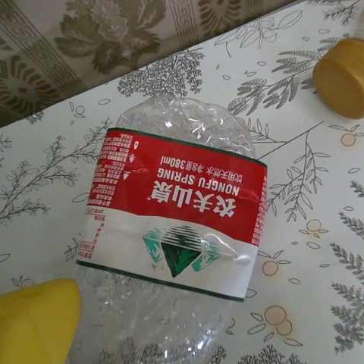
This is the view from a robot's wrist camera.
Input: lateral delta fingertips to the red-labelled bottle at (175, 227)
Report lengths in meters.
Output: Left by 0.019 m
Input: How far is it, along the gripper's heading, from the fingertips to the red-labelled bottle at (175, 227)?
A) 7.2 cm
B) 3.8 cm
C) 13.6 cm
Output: B
